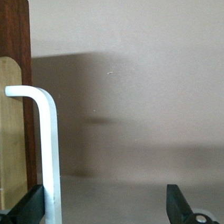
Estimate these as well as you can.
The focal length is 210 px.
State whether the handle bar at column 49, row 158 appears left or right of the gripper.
left
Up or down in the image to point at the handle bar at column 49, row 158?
up
